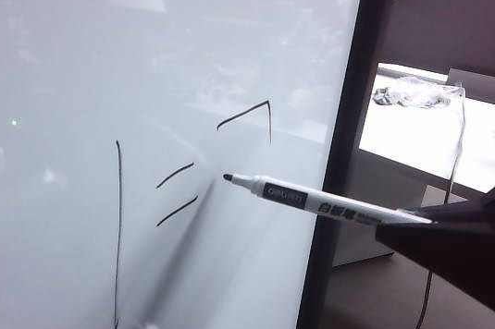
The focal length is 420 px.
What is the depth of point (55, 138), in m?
0.190
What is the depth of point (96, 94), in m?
0.199
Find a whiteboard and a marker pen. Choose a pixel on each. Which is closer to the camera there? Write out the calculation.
Whiteboard: at (43, 64), depth ≈ 17.4 cm
Marker pen: at (311, 200), depth ≈ 26.8 cm
Depths: 17.4 < 26.8
Closer: whiteboard
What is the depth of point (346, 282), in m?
1.652
